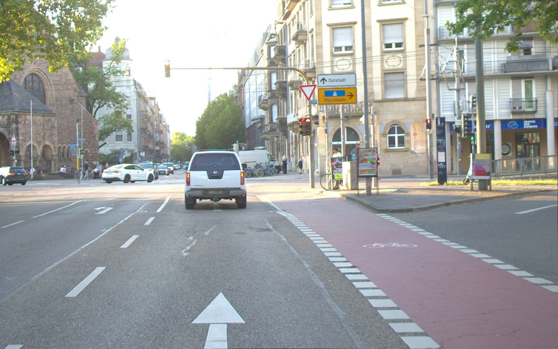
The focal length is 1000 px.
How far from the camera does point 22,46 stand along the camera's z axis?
47482mm

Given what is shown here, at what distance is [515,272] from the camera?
12.5m

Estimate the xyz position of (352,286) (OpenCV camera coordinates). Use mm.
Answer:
(856, 1308, 11325)

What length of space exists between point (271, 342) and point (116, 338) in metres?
1.28

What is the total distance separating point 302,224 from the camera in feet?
69.5

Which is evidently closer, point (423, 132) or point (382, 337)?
point (382, 337)

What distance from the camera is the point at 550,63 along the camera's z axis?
70.3m

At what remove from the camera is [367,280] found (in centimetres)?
1188

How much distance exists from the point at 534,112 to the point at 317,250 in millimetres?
58966

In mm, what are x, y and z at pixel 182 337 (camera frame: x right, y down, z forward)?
(-787, 1366, 8238)

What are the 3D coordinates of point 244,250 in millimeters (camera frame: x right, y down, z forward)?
(-516, 1233, 15579)

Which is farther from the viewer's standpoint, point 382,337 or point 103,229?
point 103,229

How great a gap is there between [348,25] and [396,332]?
2703 inches

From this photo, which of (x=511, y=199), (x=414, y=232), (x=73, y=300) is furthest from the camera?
(x=511, y=199)

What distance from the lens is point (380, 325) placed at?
8874mm

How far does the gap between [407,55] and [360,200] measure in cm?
4617

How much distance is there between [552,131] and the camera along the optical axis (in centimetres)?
7458

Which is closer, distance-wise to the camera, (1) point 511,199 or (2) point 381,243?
(2) point 381,243

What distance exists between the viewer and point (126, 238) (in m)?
18.2

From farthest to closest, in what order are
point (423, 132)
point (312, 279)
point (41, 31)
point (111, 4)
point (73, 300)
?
point (423, 132) → point (41, 31) → point (111, 4) → point (312, 279) → point (73, 300)

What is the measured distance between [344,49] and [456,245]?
60951mm

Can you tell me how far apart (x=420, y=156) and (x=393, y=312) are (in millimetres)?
65008

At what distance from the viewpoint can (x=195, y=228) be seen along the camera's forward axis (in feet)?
67.4
